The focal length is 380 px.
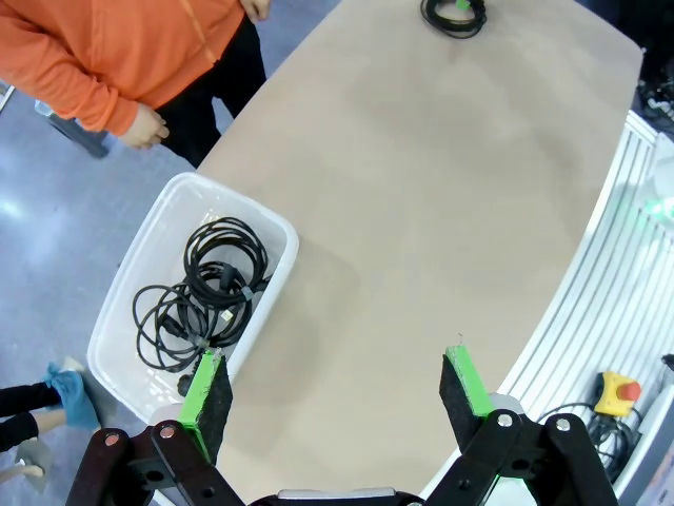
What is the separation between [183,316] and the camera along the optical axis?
1.772 feet

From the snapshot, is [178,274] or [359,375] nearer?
[359,375]

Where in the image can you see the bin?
(279, 237)

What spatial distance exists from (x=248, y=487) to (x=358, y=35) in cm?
80.9

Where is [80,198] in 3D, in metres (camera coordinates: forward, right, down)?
(1.681, -1.348, -0.321)

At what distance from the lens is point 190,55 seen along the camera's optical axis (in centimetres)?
65.7

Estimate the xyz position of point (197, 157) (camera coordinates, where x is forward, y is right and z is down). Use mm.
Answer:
(992, -387, -284)

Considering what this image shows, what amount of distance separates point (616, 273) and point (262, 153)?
0.74 m

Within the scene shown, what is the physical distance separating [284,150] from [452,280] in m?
0.34

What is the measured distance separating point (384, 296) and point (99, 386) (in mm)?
1650

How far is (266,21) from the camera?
5.591ft

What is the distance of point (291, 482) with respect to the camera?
0.52 metres

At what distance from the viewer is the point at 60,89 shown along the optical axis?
1.591ft

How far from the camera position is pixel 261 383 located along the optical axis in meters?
0.55

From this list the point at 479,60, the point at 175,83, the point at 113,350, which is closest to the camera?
the point at 113,350

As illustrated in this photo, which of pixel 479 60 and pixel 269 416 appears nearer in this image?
pixel 269 416

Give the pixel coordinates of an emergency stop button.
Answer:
(620,393)

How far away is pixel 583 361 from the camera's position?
25.00 inches

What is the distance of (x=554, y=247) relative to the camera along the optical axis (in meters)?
0.53
